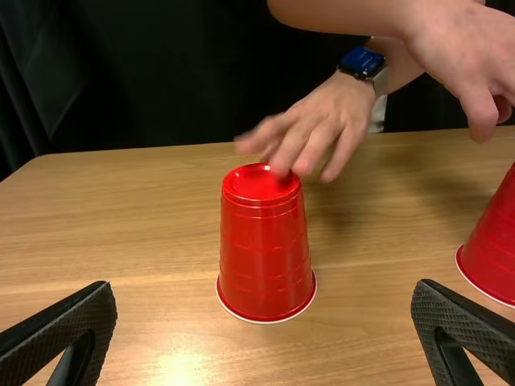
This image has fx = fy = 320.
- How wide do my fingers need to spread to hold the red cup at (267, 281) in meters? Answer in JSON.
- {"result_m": 0.072}
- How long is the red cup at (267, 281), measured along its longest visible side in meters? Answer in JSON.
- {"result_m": 0.134}
